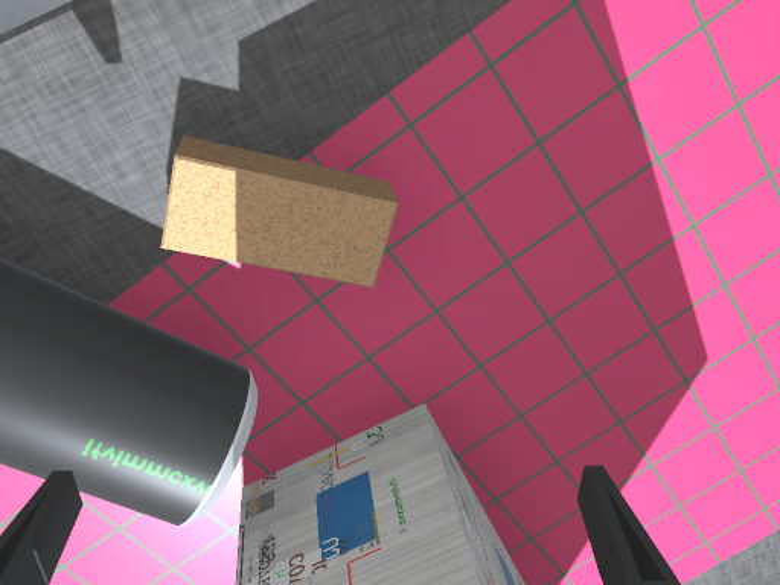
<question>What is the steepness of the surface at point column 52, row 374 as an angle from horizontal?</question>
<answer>39 deg</answer>
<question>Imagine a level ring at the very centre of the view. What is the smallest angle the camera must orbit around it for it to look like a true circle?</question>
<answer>28 deg</answer>
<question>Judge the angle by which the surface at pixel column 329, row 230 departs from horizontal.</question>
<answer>0 deg</answer>
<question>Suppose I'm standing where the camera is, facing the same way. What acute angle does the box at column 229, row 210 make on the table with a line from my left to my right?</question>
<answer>15 deg</answer>
